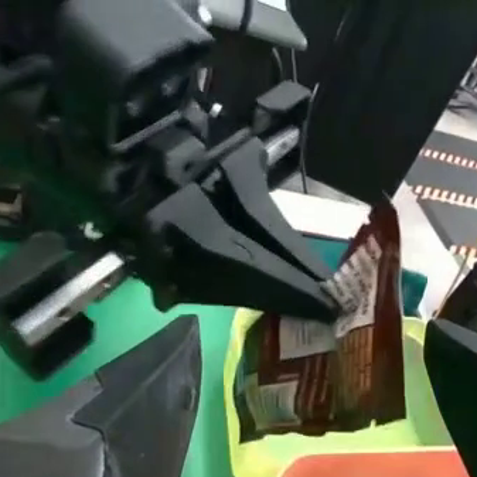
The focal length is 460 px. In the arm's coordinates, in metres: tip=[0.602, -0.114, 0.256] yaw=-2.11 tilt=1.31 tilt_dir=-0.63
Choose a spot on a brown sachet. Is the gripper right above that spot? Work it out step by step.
Brown sachet: at (347, 340)
Going straight down, the gripper lands: below the picture
Gap right in the picture ≈ 0.028 m
Gap up in the picture ≈ 0.040 m
Picture right, in the arm's axes = (cos(yaw), sin(yaw)) = (cos(-2.11), sin(-2.11)) = (-0.513, -0.858)
Picture up, in the arm's axes = (-sin(yaw), cos(yaw)) = (0.858, -0.513)
Move = gap right × picture right + gap up × picture up = 0.028 × (-0.513, -0.858) + 0.040 × (0.858, -0.513) = (0.020, -0.045) m
Target = tip + move = (0.602, -0.114) + (0.020, -0.045) = (0.622, -0.159) m
Length of the move = √(0.020² + (-0.045)²) = 0.049 m
Lined up (within 0.02 m)? 0.049 ≥ 0.02, so no
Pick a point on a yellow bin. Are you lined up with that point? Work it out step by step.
Yellow bin: at (416, 404)
Going straight down, the gripper lands: below the picture
Gap right in the picture ≈ 0.193 m
Gap up in the picture ≈ 0.174 m
Picture right, in the arm's axes = (cos(yaw), sin(yaw)) = (cos(-2.11), sin(-2.11)) = (-0.513, -0.858)
Picture up, in the arm's axes = (-sin(yaw), cos(yaw)) = (0.858, -0.513)
Move = gap right × picture right + gap up × picture up = 0.193 × (-0.513, -0.858) + 0.174 × (0.858, -0.513) = (0.050, -0.255) m
Target = tip + move = (0.602, -0.114) + (0.050, -0.255) = (0.652, -0.369) m
Length of the move = √(0.050² + (-0.255)²) = 0.260 m
Lined up (within 0.02 m)? 0.260 ≥ 0.02, so no
